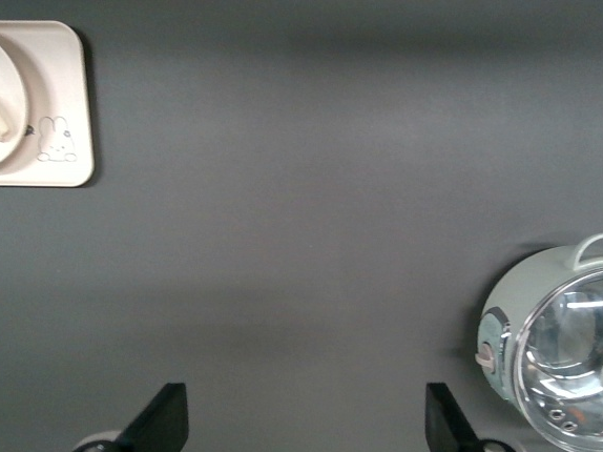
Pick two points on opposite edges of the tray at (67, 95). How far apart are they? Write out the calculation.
Actual size ~ 22.2 cm
Opposite edges: (39, 21), (39, 185)
Apparent size = 185 - 21 = 164 px
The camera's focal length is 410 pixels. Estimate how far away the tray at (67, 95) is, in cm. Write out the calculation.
Distance = focal length * actual size / apparent size = 410 * 22.2 / 164 = 55.5 cm
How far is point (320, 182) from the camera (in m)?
0.58
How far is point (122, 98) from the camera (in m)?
0.57
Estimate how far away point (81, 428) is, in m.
0.67
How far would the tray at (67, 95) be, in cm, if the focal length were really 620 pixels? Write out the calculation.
Distance = focal length * actual size / apparent size = 620 * 22.2 / 164 = 83.9 cm
